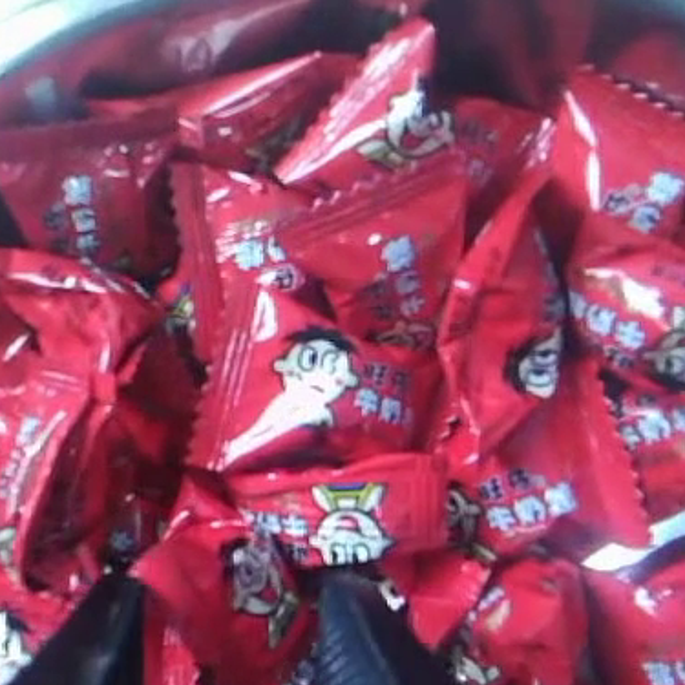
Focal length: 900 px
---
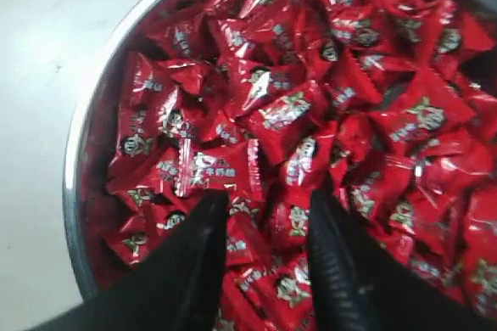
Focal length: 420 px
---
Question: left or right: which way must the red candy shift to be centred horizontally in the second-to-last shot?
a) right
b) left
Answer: a) right

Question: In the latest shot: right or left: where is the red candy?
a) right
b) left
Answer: a) right

